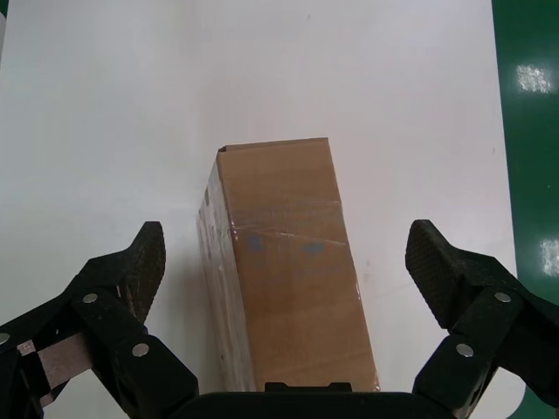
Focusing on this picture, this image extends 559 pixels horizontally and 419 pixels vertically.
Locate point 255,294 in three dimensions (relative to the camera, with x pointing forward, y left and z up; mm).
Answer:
(151, 10, -34)

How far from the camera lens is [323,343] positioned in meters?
0.153

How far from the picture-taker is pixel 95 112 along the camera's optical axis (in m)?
0.374

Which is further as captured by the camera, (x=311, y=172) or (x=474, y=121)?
(x=474, y=121)

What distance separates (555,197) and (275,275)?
4.673ft

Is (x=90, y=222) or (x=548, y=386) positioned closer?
(x=548, y=386)

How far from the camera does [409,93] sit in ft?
1.447

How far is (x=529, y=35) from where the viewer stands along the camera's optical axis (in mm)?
1340

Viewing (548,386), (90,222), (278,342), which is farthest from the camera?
(90,222)

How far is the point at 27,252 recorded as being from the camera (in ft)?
1.115

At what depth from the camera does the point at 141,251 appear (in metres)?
0.124

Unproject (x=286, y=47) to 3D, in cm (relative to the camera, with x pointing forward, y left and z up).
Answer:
(42.7, -0.8, 18.1)

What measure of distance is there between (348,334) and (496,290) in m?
0.066

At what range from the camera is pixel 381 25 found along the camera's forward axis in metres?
0.453

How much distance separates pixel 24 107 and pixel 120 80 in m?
0.096

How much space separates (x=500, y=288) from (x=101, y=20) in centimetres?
44.0

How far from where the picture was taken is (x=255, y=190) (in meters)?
0.157

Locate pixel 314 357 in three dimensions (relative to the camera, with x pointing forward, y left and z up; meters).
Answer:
(0.152, -0.014, -0.059)

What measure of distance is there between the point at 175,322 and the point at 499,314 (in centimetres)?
31.3

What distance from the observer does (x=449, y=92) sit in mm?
451

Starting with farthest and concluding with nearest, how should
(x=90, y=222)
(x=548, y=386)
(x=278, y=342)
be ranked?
(x=90, y=222) > (x=278, y=342) > (x=548, y=386)

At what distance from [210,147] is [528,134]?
1271 millimetres

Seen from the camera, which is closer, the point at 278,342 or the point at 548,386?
the point at 548,386
